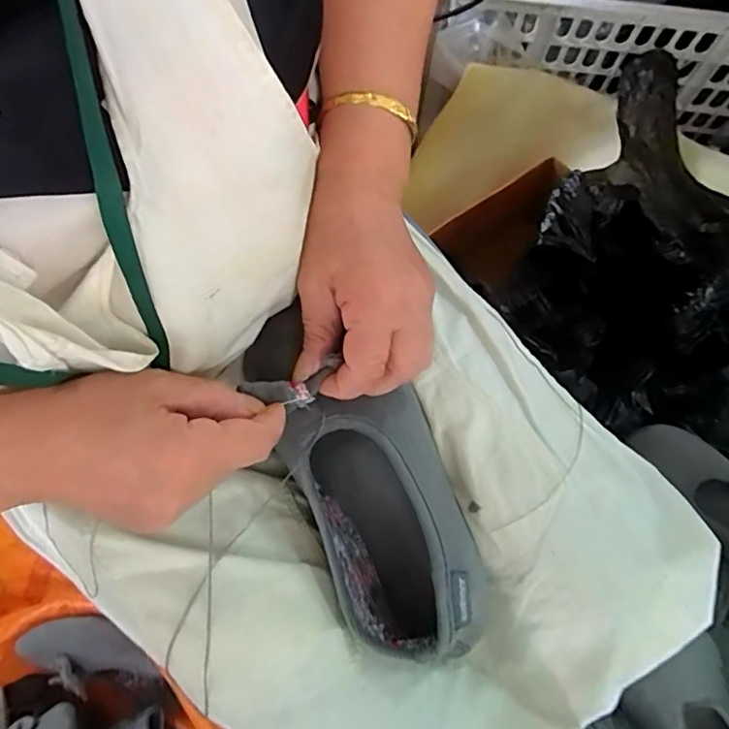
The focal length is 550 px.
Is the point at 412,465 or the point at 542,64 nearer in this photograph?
the point at 412,465

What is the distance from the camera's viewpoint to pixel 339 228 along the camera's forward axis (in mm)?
296

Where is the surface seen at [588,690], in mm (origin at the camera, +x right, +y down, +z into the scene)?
(142, 206, 349)

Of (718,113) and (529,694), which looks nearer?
(529,694)

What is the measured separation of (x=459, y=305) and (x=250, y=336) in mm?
150

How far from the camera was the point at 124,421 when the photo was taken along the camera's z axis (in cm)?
25.4

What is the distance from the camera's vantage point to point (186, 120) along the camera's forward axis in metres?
0.188

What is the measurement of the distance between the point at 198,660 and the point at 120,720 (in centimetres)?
47.8

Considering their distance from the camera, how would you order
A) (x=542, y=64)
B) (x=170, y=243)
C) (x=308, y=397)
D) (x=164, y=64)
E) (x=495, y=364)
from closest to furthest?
(x=164, y=64), (x=170, y=243), (x=308, y=397), (x=495, y=364), (x=542, y=64)

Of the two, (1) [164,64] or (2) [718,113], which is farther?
(2) [718,113]

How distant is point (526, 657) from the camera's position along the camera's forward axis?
37.2 centimetres

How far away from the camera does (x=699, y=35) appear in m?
0.690

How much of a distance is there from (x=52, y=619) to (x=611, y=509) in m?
0.597

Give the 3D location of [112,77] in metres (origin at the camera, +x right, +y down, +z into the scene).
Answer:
(-0.076, -0.087, 0.168)

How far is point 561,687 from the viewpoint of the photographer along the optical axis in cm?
36.4

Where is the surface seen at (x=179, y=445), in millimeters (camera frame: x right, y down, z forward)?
(-85, 37, 254)

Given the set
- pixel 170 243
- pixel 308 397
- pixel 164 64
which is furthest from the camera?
pixel 308 397

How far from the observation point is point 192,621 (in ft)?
1.072

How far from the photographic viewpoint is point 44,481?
25.2cm

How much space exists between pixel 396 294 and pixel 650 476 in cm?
24.1

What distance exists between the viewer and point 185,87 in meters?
0.179

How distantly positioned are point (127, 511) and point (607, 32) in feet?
2.589

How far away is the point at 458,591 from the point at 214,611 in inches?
5.60
